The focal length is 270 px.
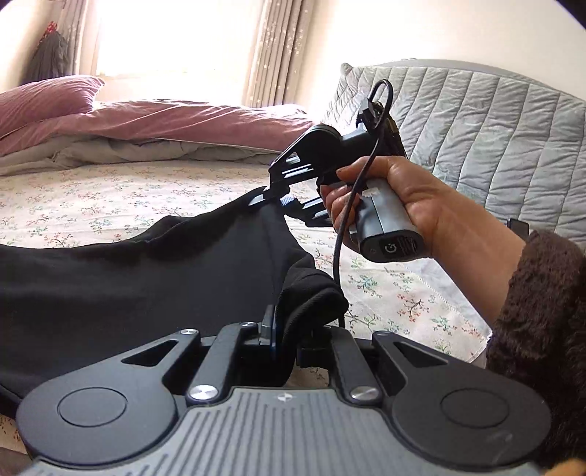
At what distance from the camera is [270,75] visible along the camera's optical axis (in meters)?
2.192

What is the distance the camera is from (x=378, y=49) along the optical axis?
1319mm

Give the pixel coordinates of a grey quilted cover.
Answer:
[476, 139]

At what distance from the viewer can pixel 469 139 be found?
787 millimetres

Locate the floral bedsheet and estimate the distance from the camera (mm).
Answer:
(110, 198), 450 mm

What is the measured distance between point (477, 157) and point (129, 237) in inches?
41.67

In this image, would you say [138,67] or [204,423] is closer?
[204,423]

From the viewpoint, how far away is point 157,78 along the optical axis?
197.7 cm

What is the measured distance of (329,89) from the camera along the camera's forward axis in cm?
195.1

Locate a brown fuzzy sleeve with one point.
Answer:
(542, 330)

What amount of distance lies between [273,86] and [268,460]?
2.737 m

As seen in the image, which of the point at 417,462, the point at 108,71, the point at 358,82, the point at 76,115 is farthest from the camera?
the point at 108,71

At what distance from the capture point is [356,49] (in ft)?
5.004

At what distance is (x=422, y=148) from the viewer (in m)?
1.001

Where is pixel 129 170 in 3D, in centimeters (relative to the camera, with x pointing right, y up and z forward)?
(-41.4, 21.3, 62.6)

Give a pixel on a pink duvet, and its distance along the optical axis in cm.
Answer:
[165, 121], 71.0 cm

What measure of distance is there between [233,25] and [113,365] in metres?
2.960

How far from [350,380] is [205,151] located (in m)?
0.862

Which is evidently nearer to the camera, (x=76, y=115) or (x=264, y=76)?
(x=76, y=115)

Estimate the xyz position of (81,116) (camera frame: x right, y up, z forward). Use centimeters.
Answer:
(-62.1, 40.8, 58.5)

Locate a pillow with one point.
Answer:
[48,99]

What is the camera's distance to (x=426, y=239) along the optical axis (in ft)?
0.563
